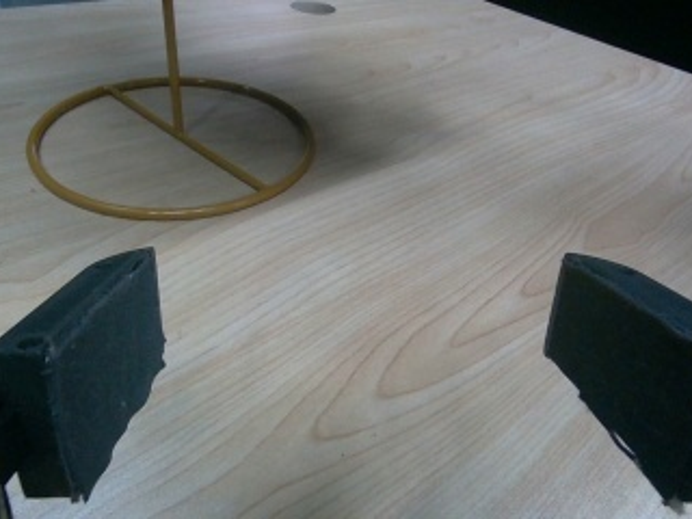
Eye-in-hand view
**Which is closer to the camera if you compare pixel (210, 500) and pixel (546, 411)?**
Pixel (210, 500).

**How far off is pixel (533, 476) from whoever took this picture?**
15.2 centimeters.

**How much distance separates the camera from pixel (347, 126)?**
31.6 centimeters.

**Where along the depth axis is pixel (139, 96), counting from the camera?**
31.1 centimeters.

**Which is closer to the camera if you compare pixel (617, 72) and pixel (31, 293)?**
Pixel (31, 293).

